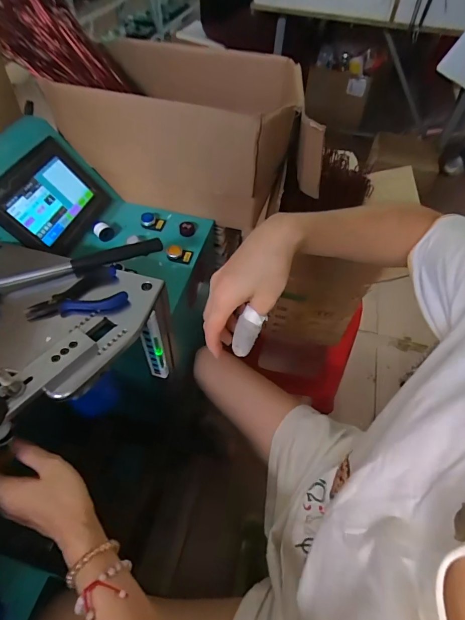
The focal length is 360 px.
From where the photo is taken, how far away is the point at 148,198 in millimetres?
718

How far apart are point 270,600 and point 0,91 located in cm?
87.5

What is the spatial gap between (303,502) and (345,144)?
2042mm

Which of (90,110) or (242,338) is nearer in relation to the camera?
(242,338)

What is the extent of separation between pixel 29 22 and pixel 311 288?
691 mm

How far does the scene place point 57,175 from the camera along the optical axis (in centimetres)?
63.7

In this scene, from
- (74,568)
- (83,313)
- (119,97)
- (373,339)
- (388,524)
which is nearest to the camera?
(388,524)

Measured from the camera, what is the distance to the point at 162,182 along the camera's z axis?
2.194 feet

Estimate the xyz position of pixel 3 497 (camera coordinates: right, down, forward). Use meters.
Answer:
(-0.230, 0.188, 0.364)

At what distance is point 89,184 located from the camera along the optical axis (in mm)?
685

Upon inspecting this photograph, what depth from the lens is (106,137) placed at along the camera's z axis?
61.6cm

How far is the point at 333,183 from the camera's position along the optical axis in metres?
0.817

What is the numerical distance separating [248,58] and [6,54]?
41.6cm

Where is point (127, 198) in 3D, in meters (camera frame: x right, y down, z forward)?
(-0.213, -0.226, 0.736)

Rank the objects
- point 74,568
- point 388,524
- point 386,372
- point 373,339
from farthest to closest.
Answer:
point 373,339, point 386,372, point 74,568, point 388,524

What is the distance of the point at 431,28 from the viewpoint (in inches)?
65.10

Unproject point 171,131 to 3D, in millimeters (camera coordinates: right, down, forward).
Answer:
(-100, -292, 594)

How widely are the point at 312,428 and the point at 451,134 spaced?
1954 mm

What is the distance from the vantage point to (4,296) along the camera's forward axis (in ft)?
1.622

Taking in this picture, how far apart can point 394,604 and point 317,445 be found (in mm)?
372

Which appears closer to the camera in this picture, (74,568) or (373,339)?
(74,568)

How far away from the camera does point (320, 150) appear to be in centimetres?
60.7

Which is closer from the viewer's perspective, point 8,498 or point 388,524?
point 388,524
